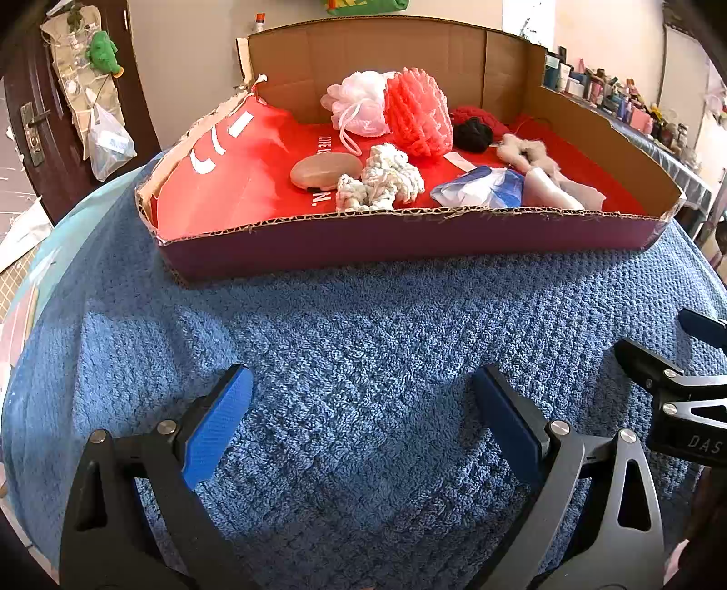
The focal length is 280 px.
What depth does the camera see pixel (x=574, y=345) at, in meters? Digits only.

0.108

If you measured from the camera, how much farther would pixel (x=355, y=75) be than pixel (x=439, y=366), in meters? Digits only.

0.112

Measure how much further back pixel (x=216, y=300) is relative to pixel (x=390, y=461). I need it in meters. Digits only.

0.046

Compute the depth of pixel (x=322, y=332) in camera coordinates. I need it in meters. Digits only.

0.121

From this vantage point, how far off is pixel (x=570, y=290), in meters? Digits only.

0.129

